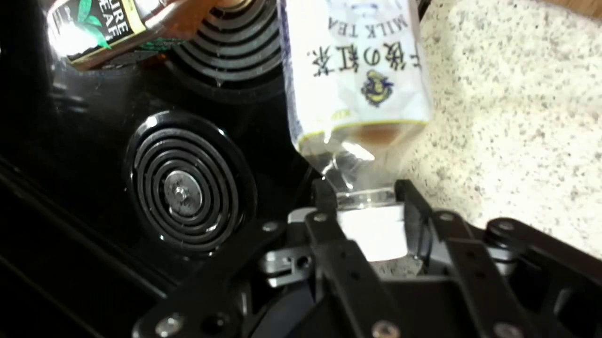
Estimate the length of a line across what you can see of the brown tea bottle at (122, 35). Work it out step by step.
True span ≈ 13.4 cm
Endpoints: (49, 35), (193, 35)
Span in pixels = 193 - 49 = 144 px
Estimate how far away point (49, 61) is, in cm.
43.5
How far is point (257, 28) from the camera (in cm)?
30.8
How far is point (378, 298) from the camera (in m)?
0.078
